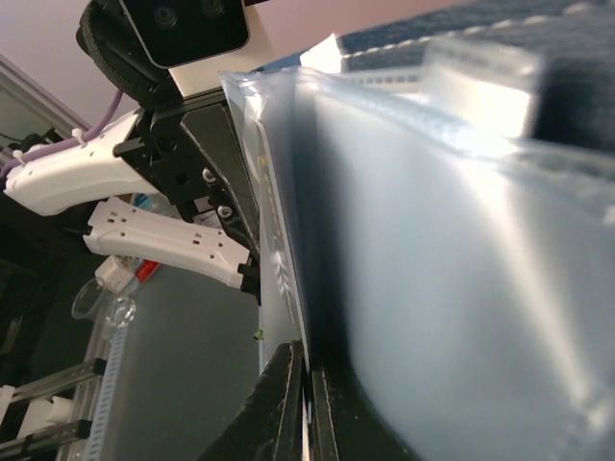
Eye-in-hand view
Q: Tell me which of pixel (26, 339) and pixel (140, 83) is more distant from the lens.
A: pixel (26, 339)
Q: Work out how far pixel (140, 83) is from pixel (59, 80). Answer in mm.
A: 511
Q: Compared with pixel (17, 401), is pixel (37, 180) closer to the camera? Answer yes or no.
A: yes
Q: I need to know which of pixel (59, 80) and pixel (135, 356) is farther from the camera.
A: pixel (135, 356)
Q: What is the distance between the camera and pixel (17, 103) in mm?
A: 605
